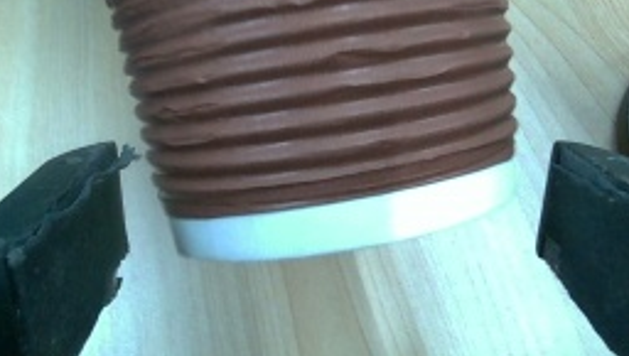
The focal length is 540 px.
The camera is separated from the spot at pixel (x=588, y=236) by 8.4 centimetres.
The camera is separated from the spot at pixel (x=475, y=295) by 17.5 centimetres.
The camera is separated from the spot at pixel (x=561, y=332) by 16.8 centimetres.
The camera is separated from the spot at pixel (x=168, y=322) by 18.0 centimetres.
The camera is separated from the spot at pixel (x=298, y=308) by 17.9 centimetres.
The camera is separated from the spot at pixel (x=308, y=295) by 18.0 centimetres.
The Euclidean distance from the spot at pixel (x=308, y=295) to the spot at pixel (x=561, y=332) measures 7.8 centimetres.
